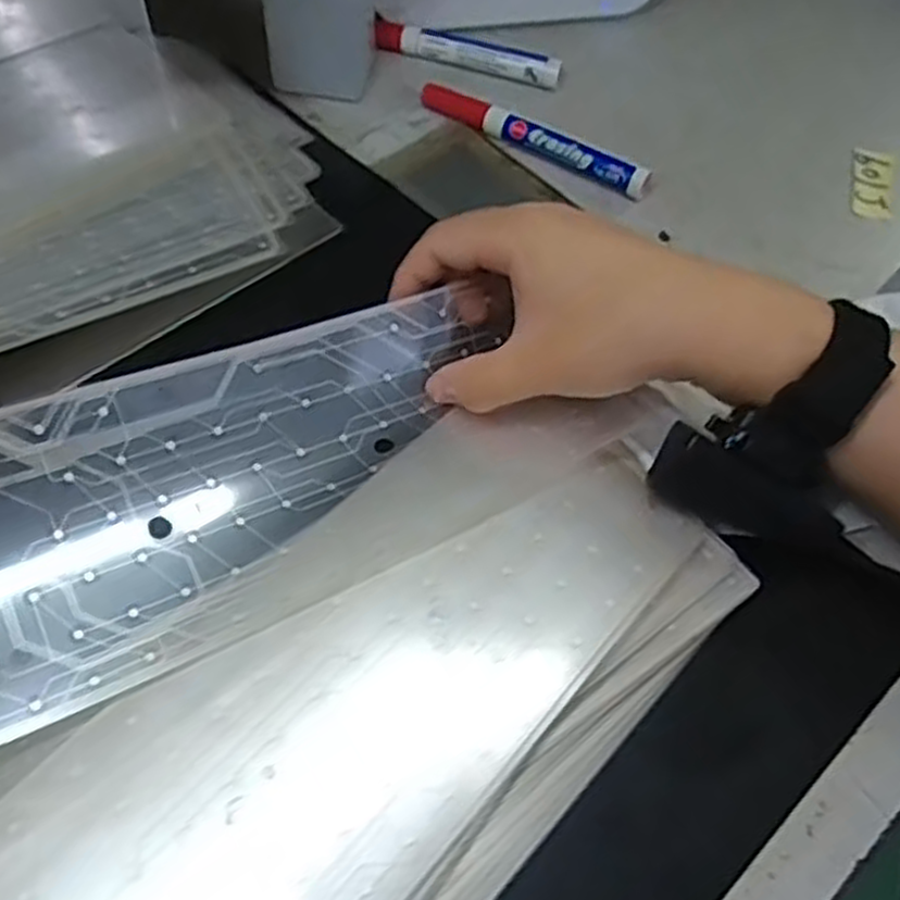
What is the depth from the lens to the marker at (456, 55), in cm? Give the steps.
Edges: (374, 29), (559, 77)
Physical size parallel to the image plane ≈ 11.3 cm
Size in the image = √((559 - 374)² + (77 - 29)²) = 191 px
Focal length ≈ 830 px
Distance from the camera = focal length · physical size / size in the image = 830 · 11.3 / 191 = 49.1 cm
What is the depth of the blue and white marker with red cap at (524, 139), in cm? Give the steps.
Edges: (422, 88), (645, 186)
Physical size parallel to the image plane ≈ 13.4 cm
Size in the image = √((645 - 422)² + (186 - 88)²) = 244 px
Distance from the camera = focal length · physical size / size in the image = 830 · 13.4 / 244 = 45.6 cm
